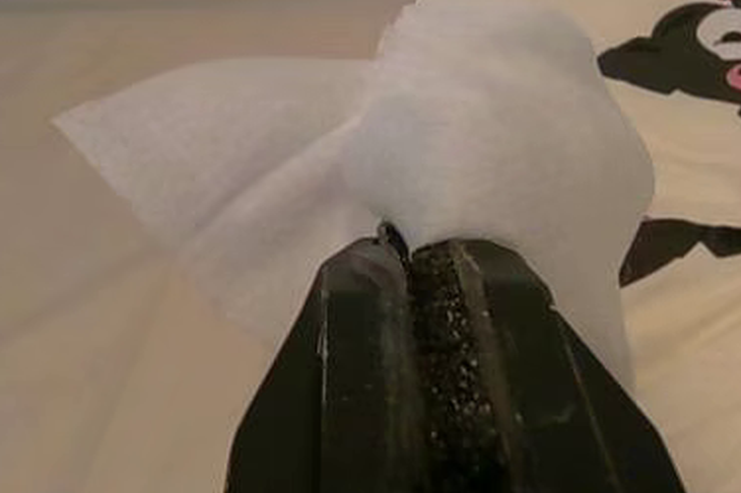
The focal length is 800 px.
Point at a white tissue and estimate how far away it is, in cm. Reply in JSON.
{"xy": [481, 127], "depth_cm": 10.9}
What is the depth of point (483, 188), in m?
0.101
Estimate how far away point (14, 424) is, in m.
0.534
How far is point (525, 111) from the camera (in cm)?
11.8
